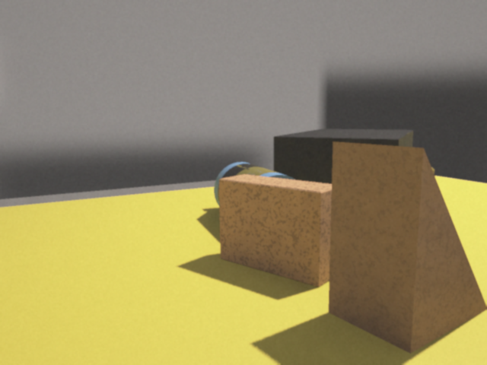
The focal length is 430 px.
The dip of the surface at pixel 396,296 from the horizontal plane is 90 deg.
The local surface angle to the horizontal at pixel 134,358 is 0 deg.
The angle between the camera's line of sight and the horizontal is 10 deg.
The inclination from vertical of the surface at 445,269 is 0 deg.
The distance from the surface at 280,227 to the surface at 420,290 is 4 inches.
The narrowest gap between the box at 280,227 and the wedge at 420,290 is 1 inch.
